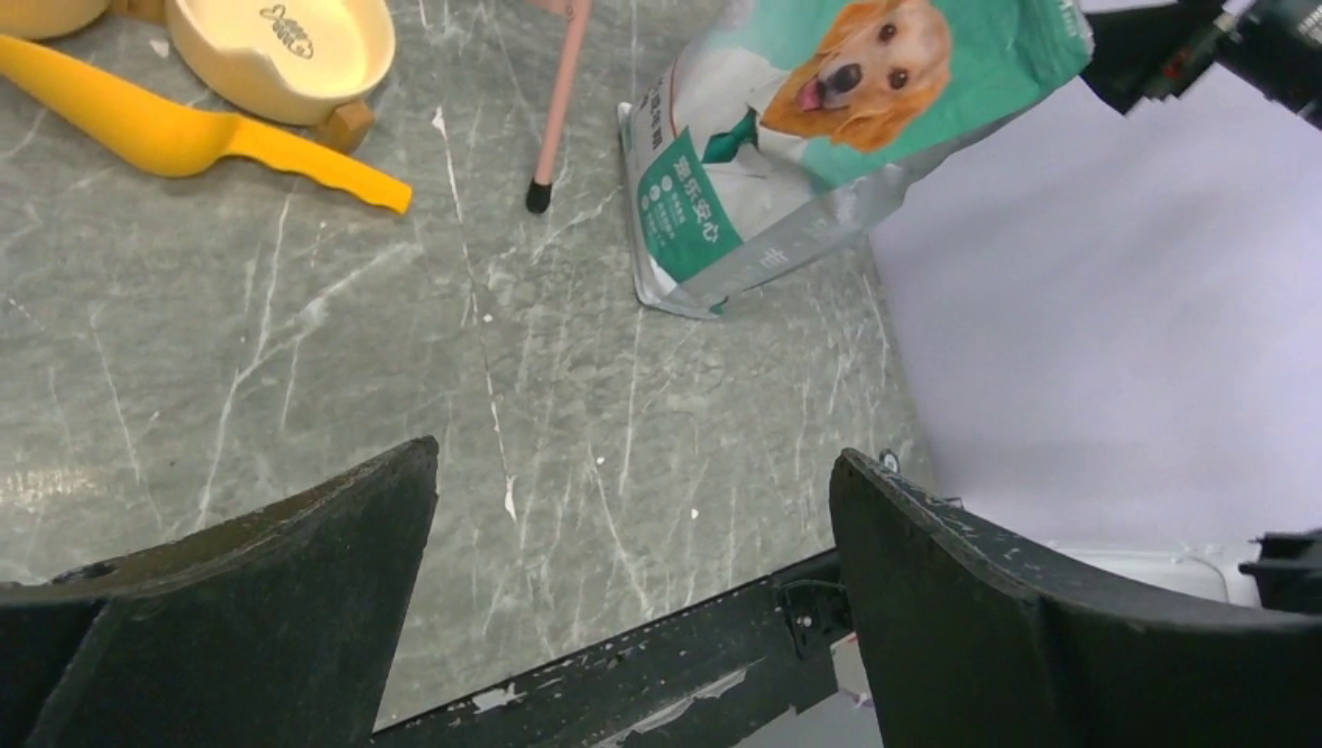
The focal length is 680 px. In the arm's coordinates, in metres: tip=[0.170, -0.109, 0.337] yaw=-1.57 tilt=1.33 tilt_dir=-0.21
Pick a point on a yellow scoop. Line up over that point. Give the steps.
Yellow scoop: pixel (172, 139)
Spot straight below the gripper: (286, 563)
Gap right in the picture: about -0.109 m
Gap up in the picture: about 0.212 m
Picture right, in the arm's axes = (cos(yaw), sin(yaw)) = (cos(-1.57), sin(-1.57)) = (0.001, -1.000)
Picture up, in the arm's axes = (-sin(yaw), cos(yaw)) = (1.000, 0.001)
Move = gap right * picture right + gap up * picture up = -0.109 * (0.001, -1.000) + 0.212 * (1.000, 0.001) = (0.212, 0.109) m
Target = tip + move = (0.170, -0.109) + (0.212, 0.109) = (0.382, 0.000) m
Distance to move = sqrt(0.212^2 + 0.109^2) = 0.238 m
Lined up before moving (within 0.02 m)? 0.238 >= 0.02, so no
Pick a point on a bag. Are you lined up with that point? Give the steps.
Bag: pixel (809, 108)
Spot straight below the gripper: (286, 563)
Gap right in the picture: about 0.215 m
Gap up in the picture: about 0.296 m
Picture right, in the arm's axes = (cos(yaw), sin(yaw)) = (cos(-1.57), sin(-1.57)) = (0.001, -1.000)
Picture up, in the arm's axes = (-sin(yaw), cos(yaw)) = (1.000, 0.001)
Move = gap right * picture right + gap up * picture up = 0.215 * (0.001, -1.000) + 0.296 * (1.000, 0.001) = (0.296, -0.215) m
Target = tip + move = (0.170, -0.109) + (0.296, -0.215) = (0.466, -0.324) m
Distance to move = sqrt(0.296^2 + (-0.215)^2) = 0.366 m
Lined up (within 0.02 m)? 0.366 >= 0.02, so no
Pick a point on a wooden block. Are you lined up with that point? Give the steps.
Wooden block: pixel (342, 133)
Spot straight below the gripper: (286, 563)
Gap right in the picture: about -0.027 m (as if seen from straight overhead; perspective puts the point's pixel right of the landing spot)
Gap up in the picture: about 0.269 m
Picture right, in the arm's axes = (cos(yaw), sin(yaw)) = (cos(-1.57), sin(-1.57)) = (0.001, -1.000)
Picture up, in the arm's axes = (-sin(yaw), cos(yaw)) = (1.000, 0.001)
Move = gap right * picture right + gap up * picture up = -0.027 * (0.001, -1.000) + 0.269 * (1.000, 0.001) = (0.269, 0.027) m
Target = tip + move = (0.170, -0.109) + (0.269, 0.027) = (0.439, -0.082) m
Distance to move = sqrt(0.269^2 + 0.027^2) = 0.270 m
Lined up (within 0.02 m)? 0.270 >= 0.02, so no
